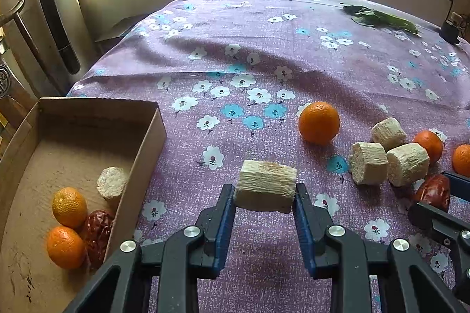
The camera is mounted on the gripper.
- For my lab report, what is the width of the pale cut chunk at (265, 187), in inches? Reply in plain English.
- Looks like 1.2 inches.
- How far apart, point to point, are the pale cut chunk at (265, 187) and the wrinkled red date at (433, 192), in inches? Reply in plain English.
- The distance is about 4.8 inches.
